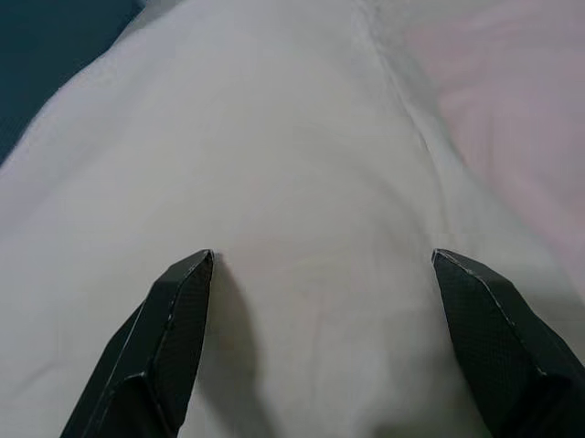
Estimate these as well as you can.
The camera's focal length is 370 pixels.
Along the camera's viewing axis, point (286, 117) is 130 mm out.
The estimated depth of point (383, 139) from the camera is 148 mm.
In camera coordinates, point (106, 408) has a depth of 62 mm.
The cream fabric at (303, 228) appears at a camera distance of 121 mm.
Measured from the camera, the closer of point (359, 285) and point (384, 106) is point (359, 285).
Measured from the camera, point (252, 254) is 111 mm away.
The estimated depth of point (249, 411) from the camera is 100 mm.
